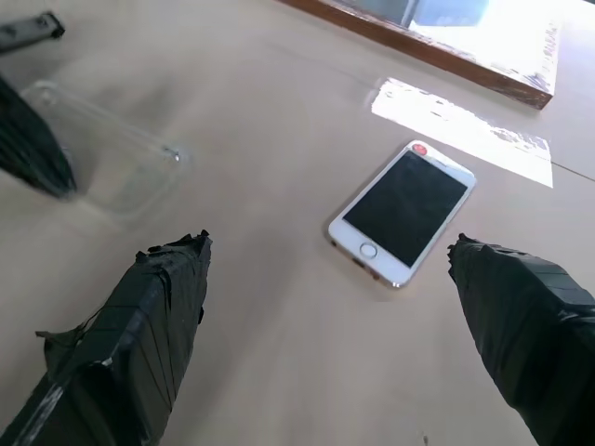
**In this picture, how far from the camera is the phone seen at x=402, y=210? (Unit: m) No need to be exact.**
Roughly 0.22 m

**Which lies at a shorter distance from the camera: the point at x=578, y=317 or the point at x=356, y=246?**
The point at x=578, y=317

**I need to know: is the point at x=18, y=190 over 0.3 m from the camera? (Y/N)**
N

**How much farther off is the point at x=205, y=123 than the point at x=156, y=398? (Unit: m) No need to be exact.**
Roughly 0.17 m

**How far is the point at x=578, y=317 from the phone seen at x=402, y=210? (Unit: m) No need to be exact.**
Roughly 0.17 m

